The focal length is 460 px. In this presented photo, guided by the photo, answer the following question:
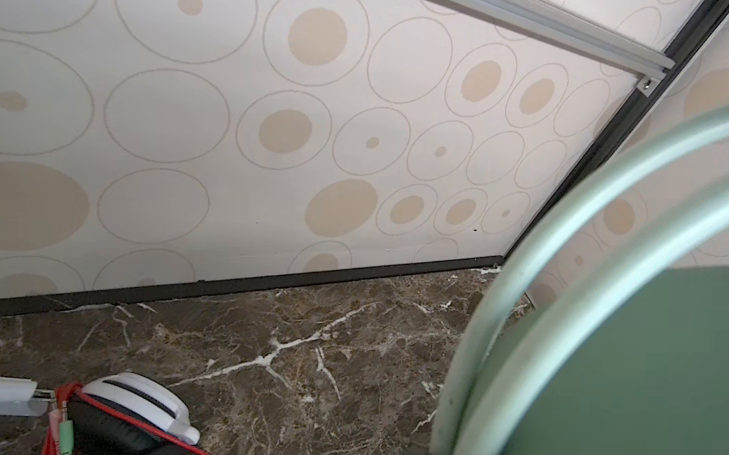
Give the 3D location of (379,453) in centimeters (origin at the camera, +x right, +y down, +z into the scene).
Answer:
(2.2, 24.4, 54.7)

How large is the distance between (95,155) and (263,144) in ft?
0.49

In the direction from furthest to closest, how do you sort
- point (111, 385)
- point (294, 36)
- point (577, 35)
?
point (577, 35) → point (294, 36) → point (111, 385)

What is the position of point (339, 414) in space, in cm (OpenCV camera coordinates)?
(-2.4, 20.6, 56.4)

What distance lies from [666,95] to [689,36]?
0.288ft

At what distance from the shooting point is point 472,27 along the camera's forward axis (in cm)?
50.6

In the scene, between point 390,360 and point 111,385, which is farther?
point 390,360

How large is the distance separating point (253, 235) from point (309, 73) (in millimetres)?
230

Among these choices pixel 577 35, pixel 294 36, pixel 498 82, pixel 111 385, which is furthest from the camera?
pixel 498 82

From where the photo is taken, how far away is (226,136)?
51.1 cm

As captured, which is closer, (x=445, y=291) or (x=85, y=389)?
(x=85, y=389)

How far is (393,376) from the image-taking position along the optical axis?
0.62m

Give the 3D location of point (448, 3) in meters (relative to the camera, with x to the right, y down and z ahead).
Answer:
(0.091, -0.221, 0.473)

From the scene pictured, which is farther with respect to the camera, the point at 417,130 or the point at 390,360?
the point at 390,360

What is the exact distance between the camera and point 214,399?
0.53m

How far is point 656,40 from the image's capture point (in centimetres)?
61.6

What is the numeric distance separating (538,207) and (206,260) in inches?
22.75

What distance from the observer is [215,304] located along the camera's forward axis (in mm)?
605

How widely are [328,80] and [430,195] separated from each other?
268 mm

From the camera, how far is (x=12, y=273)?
1.764 feet

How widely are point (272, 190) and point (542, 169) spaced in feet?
1.49

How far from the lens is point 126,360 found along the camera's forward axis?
1.733ft

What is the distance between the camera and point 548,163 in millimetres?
755
